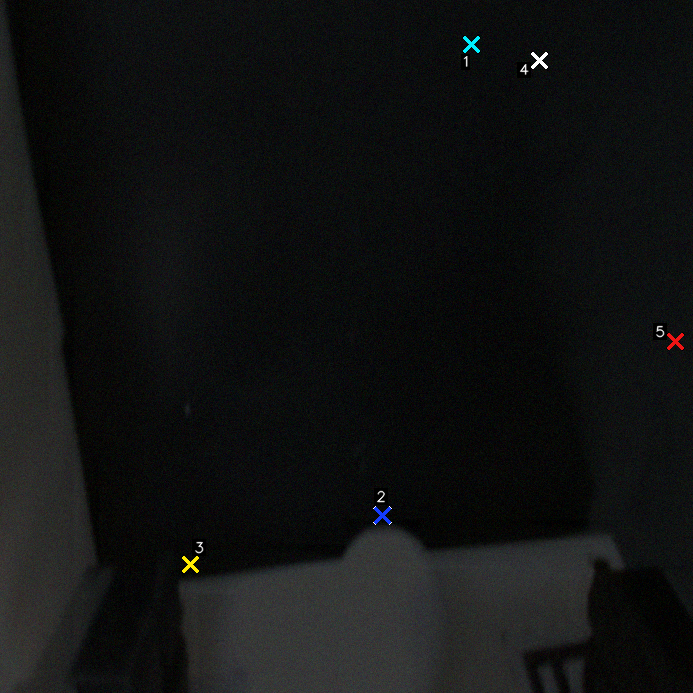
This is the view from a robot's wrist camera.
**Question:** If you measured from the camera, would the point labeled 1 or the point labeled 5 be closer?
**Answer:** Going with the point labeled 1.

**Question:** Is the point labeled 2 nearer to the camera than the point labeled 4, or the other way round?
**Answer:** The point labeled 4 is closer to the camera.

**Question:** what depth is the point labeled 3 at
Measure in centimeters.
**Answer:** Around 10.0 centimetres.

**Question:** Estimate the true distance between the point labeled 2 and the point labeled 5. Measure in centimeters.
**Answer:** Around 6.5 centimetres.

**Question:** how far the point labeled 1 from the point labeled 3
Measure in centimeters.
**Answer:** About 7.7 centimetres, straight-line.

